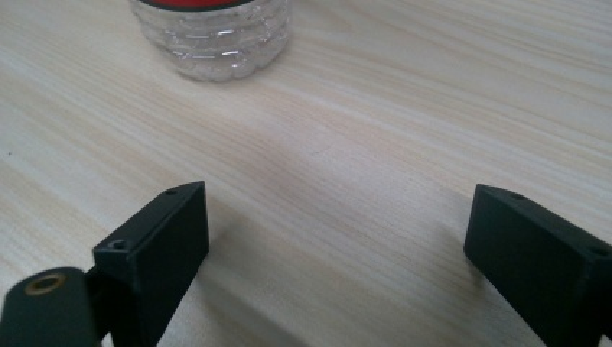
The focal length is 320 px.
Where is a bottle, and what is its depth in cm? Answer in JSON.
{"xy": [212, 36], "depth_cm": 11.2}
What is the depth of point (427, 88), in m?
0.13
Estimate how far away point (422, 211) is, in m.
0.11
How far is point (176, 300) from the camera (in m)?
0.07
